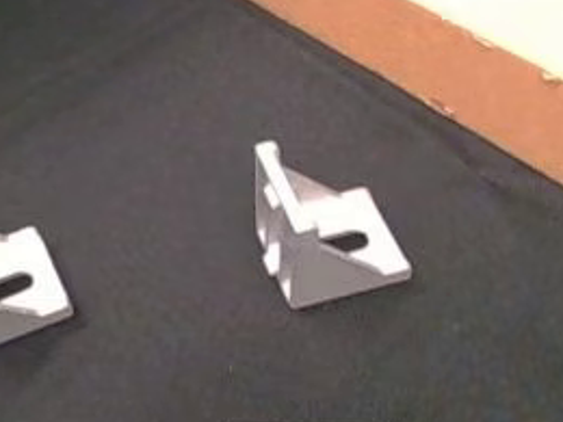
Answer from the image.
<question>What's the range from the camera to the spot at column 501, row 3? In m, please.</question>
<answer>0.36 metres</answer>
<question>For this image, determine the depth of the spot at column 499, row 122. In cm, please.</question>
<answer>31 centimetres</answer>
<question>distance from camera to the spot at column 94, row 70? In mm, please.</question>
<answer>335 millimetres</answer>
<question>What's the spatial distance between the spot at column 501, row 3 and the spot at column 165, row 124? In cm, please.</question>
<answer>15 centimetres</answer>
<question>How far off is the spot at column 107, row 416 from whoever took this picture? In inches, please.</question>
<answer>9 inches</answer>
